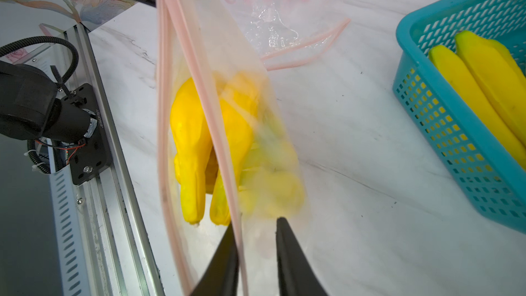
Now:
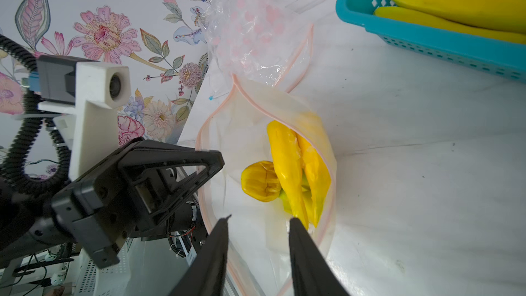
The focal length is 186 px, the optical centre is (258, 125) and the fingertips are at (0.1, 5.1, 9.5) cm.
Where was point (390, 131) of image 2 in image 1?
[356, 165]
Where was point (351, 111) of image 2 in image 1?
[332, 127]
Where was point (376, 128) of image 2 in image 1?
[346, 155]
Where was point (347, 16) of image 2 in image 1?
[405, 41]
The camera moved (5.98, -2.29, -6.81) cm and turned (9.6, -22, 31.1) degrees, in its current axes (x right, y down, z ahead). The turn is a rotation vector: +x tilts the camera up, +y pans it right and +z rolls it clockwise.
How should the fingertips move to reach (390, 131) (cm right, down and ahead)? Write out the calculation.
Same point in image 1: (356, 165)
Lens distortion: small
With the camera's turn undone = (356, 165) rotated by (-9.6, 22, -31.1) degrees = (502, 113)
Parallax in x = 502 - 390 = 112 px
Pixels from centre = 502 - 258 = 244 px
Depth = (focal length · move right - pixels from centre · move ahead) / parallax = (186 · 5.98 - 244 · (-6.81)) / 112 = (1112.28 - (-1661.64)) / 112 = 2773.92 / 112 = 24.8 cm
Right of the camera ≈ 17.8 cm
Down from the camera ≈ 0.7 cm
From the fingertips = (right, down, depth) - fingertips = (17.8, 0.7, 24.8) - (0.1, 5.1, 9.5) = (17.7, -4.4, 15.3) cm
Would closing now pinch that exact spot? no
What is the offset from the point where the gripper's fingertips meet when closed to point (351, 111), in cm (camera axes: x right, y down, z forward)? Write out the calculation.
Same point in image 1: (332, 127)
Lens distortion: small
With the camera's turn undone = (332, 127) rotated by (-9.6, 22, -31.1) degrees = (427, 90)
Parallax in x = 427 - 351 = 76 px
Pixels from centre = 427 - 258 = 169 px
Depth = (focal length · move right - pixels from centre · move ahead) / parallax = (186 · 5.98 - 169 · (-6.81)) / 76 = (1112.28 - (-1150.89)) / 76 = 2263.17 / 76 = 29.8 cm
Right of the camera = (x - centre x) · depth / focal length = (351 - 258) · 29.8 / 186 = 14.9 cm
Down from the camera = (y - centre y) · depth / focal length = (111 - 125) · 29.8 / 186 = -2.2 cm
From the fingertips = (right, down, depth) - fingertips = (14.9, -2.2, 29.8) - (0.1, 5.1, 9.5) = (14.8, -7.3, 20.3) cm
Would closing now pinch that exact spot? no
